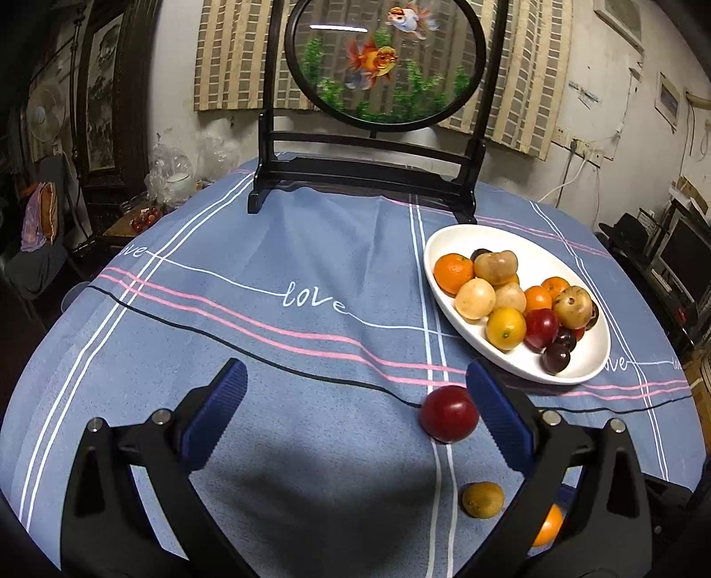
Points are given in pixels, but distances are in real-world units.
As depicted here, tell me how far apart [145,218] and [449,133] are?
122.3 cm

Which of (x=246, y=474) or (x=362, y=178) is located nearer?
(x=246, y=474)

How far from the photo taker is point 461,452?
156 mm

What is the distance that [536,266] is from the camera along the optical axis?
32.7cm

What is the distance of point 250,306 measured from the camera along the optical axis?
232 mm

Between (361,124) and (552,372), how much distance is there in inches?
15.93

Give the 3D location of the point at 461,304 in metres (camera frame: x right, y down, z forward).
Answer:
(0.097, 0.020, 0.236)

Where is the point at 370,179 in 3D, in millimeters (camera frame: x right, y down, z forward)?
(24, -166, 424)

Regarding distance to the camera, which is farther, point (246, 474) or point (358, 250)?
point (358, 250)

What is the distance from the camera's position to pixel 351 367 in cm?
19.3

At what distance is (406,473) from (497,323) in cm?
14.0

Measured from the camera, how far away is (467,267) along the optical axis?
25.4cm

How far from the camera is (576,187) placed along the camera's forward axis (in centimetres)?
89.4

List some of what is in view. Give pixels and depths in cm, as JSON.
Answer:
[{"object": "dark red plum", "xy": [449, 414], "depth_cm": 14.8}, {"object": "small brown fruit", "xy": [483, 500], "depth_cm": 11.1}, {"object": "white oval plate", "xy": [542, 258], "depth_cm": 32.9}, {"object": "black stand", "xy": [369, 169], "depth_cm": 41.8}]

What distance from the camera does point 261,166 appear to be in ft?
1.248

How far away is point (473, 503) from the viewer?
11.3 centimetres

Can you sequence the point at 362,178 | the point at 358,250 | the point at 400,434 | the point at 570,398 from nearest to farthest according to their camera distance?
the point at 400,434 → the point at 570,398 → the point at 358,250 → the point at 362,178

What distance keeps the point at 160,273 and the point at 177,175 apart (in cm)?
110.7
